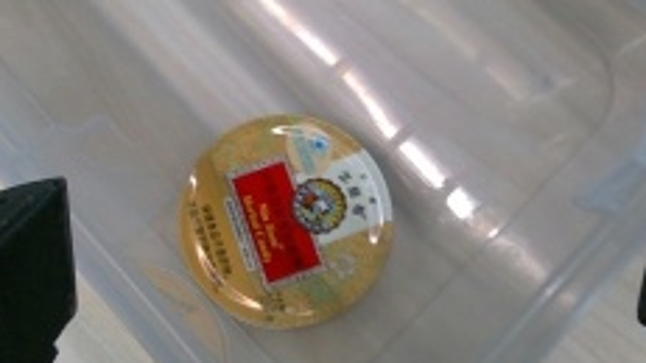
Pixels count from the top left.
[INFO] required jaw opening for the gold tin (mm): 68
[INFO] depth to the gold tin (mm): 197
